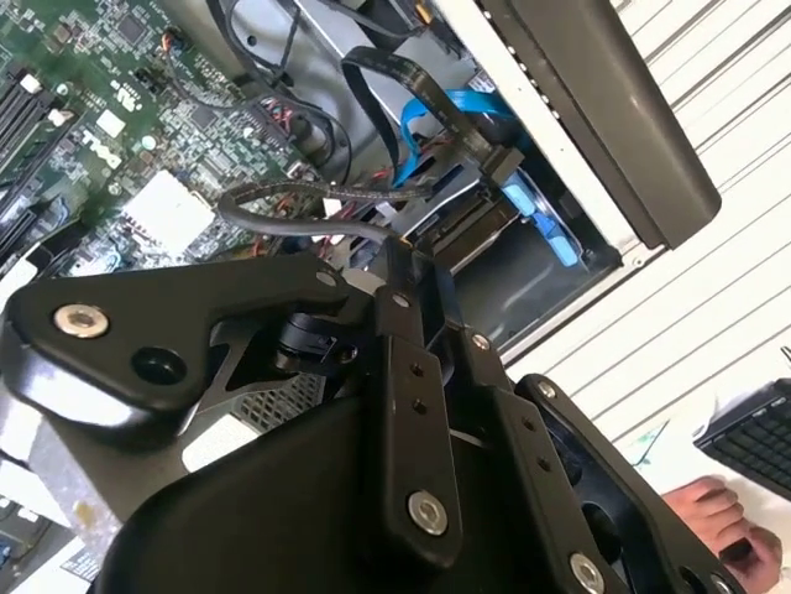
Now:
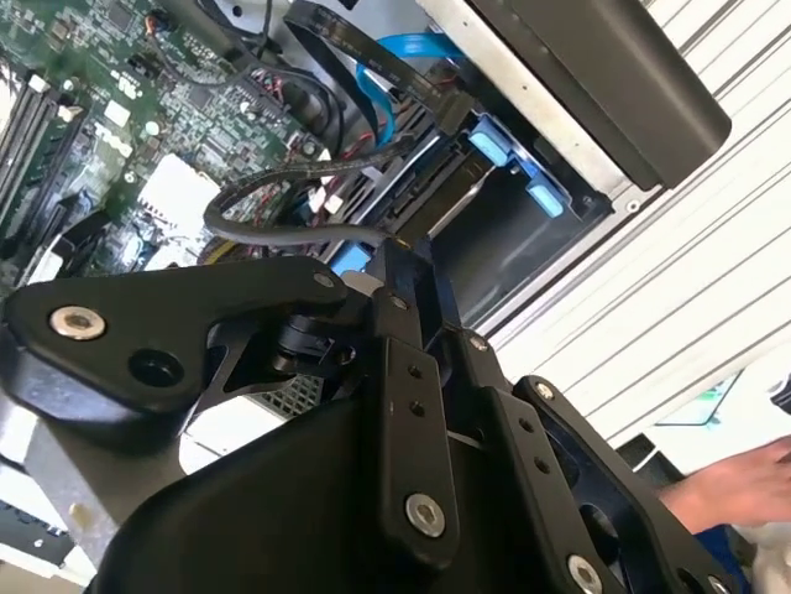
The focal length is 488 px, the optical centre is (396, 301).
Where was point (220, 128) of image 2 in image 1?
[220, 150]
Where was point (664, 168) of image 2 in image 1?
[668, 231]
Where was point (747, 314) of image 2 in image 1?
[685, 364]
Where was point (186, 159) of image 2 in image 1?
[179, 176]
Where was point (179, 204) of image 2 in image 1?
[163, 222]
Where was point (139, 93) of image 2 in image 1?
[138, 106]
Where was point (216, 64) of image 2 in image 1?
[225, 88]
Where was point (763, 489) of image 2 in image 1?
hidden
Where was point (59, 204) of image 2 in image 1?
[29, 210]
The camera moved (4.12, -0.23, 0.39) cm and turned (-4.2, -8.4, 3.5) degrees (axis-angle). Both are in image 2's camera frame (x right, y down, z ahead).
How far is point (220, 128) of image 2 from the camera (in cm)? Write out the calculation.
Same point in image 1: (220, 150)
Lens distortion: small
Corrected for the turn = (220, 150) rotated by (4.2, 8.4, -3.5) degrees = (284, 126)
Parallax in x = 284 − 220 = 64 px
Pixels from centre = 284 − 396 = -112 px
Depth = (focal length × move right − pixels from centre × move ahead) / parallax = (488 × 4.12 − (-112) × 0.39) / 64 = (2010.56 − (-43.68)) / 64 = 2054.24 / 64 = 32.1 cm
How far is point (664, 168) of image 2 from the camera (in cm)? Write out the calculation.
Same point in image 1: (668, 231)
Lens distortion: small
Corrected for the turn = (668, 231) rotated by (4.2, 8.4, -3.5) degrees = (770, 164)
Parallax in x = 770 − 664 = 106 px
Pixels from centre = 770 − 396 = 374 px
Depth = (focal length × move right − pixels from centre × move ahead) / parallax = (488 × 4.12 − 374 × 0.39) / 106 = (2010.56 − 145.86) / 106 = 1864.7 / 106 = 17.6 cm
